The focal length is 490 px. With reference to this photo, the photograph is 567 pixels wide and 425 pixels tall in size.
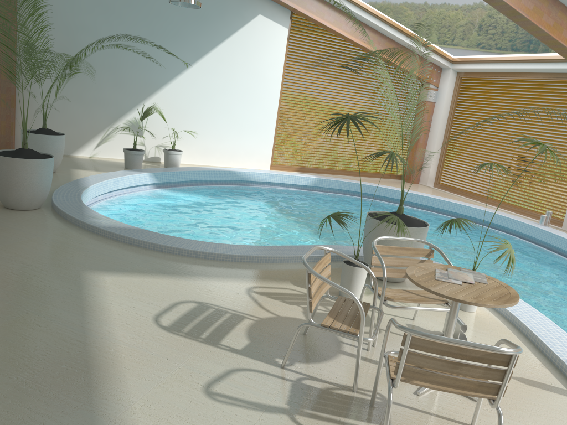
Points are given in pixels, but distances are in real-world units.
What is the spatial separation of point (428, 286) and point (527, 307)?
236 centimetres

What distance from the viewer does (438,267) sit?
11.2ft

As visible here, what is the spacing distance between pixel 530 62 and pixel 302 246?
25.1 feet

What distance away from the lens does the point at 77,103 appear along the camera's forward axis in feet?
32.1

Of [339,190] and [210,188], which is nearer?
[210,188]

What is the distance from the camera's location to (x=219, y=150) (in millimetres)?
11193

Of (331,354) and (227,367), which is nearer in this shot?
(227,367)

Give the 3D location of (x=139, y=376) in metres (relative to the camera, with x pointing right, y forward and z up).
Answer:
(-0.85, 2.90, -0.97)

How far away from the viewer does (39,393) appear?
262 centimetres

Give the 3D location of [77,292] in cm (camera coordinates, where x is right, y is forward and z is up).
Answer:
(-163, 389, -63)

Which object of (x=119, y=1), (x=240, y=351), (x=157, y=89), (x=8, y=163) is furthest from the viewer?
(x=157, y=89)

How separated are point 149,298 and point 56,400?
1408mm

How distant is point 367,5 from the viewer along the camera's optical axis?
429 inches

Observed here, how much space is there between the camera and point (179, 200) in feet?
28.4

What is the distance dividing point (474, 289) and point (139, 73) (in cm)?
881

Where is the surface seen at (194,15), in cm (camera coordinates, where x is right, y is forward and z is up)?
(-185, 1023, 410)

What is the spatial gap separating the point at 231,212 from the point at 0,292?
15.8 feet

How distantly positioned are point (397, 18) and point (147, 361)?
1712 centimetres

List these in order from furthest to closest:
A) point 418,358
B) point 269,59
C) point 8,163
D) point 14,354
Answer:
1. point 269,59
2. point 8,163
3. point 14,354
4. point 418,358

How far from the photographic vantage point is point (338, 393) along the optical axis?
3.02 m

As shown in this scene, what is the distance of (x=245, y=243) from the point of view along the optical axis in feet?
21.9

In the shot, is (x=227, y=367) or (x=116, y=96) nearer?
(x=227, y=367)

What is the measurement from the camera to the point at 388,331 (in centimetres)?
278
